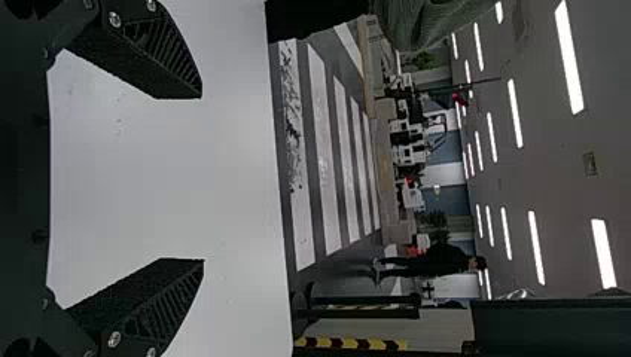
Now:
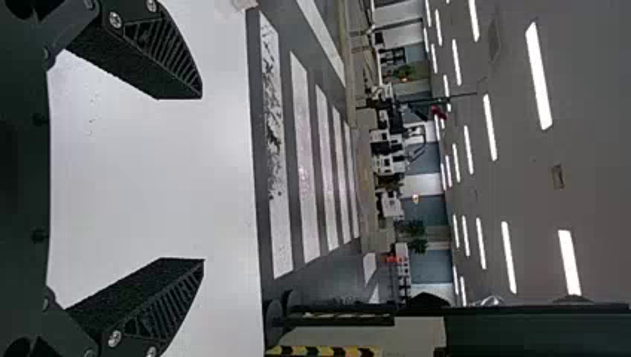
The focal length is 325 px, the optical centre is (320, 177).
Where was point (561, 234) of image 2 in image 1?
[595, 224]
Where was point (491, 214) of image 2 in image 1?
[517, 204]
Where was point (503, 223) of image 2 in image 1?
[530, 213]
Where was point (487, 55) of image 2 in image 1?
[511, 37]
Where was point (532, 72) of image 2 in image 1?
[561, 53]
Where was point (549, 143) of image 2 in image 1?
[581, 128]
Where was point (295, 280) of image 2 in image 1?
[317, 272]
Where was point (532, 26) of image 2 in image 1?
[562, 3]
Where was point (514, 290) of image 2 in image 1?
[542, 283]
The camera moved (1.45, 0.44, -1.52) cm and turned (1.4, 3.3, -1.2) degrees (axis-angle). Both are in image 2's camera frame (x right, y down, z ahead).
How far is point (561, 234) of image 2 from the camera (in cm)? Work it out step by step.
Match in image 1: (595, 224)
Lens distortion: small
With the camera's turn undone = (595, 224) rotated by (-1.4, -3.3, 1.2) degrees = (564, 235)
Shift in x = 564 - 561 = 3 px, too small to triangulate
Depth ~ 359.6 cm
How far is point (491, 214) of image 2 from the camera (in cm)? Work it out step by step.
Match in image 1: (517, 204)
Lens distortion: small
With the camera's turn undone = (517, 204) rotated by (-1.4, -3.3, 1.2) degrees = (492, 215)
Shift in x = 492 - 491 = 1 px, too small to triangulate
Depth ~ 677.9 cm
